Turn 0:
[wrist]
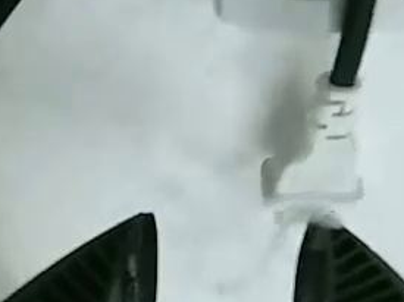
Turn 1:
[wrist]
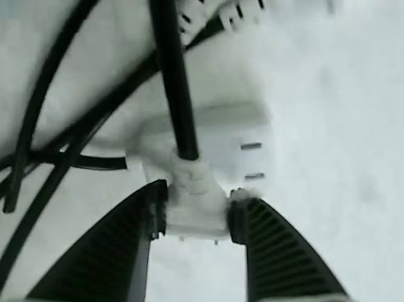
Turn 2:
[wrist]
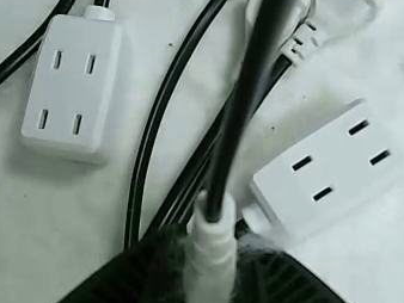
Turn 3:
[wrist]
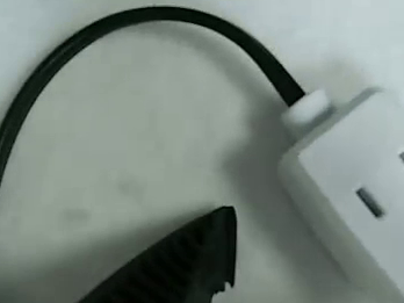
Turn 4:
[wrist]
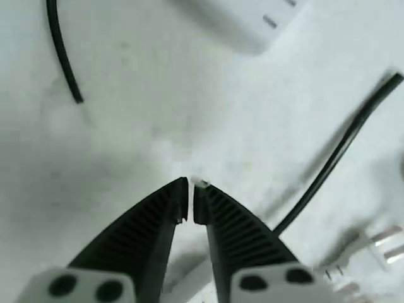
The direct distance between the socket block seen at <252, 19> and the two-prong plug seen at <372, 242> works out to 0.133 m.
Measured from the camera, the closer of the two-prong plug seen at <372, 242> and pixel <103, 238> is pixel <103, 238>.
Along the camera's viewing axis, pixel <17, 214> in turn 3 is 0.125 m out.
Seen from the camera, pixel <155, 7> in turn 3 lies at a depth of 0.129 m.
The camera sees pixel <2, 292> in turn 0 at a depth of 0.211 m.
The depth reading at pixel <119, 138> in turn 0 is 0.170 m.
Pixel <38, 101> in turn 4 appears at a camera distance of 0.146 m.
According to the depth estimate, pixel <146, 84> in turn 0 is 0.160 m from the camera.
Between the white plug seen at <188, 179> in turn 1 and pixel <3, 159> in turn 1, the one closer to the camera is the white plug seen at <188, 179> in turn 1.
